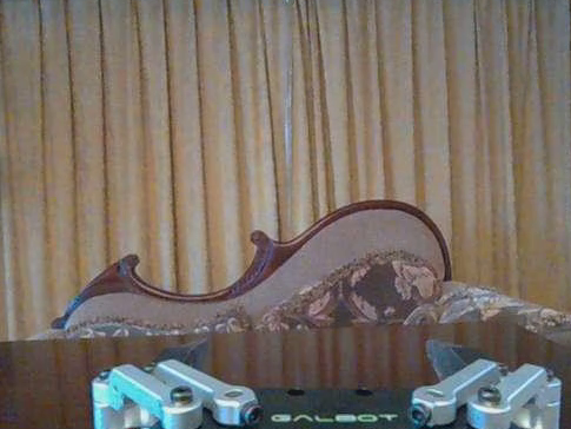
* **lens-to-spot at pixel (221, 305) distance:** 192 cm
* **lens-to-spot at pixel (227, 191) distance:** 249 cm
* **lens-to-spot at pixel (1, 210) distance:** 251 cm
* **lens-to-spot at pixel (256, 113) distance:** 250 cm
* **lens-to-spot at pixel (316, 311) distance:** 167 cm
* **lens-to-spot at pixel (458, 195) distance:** 250 cm
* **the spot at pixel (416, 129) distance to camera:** 252 cm
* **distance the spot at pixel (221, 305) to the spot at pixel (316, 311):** 45 cm
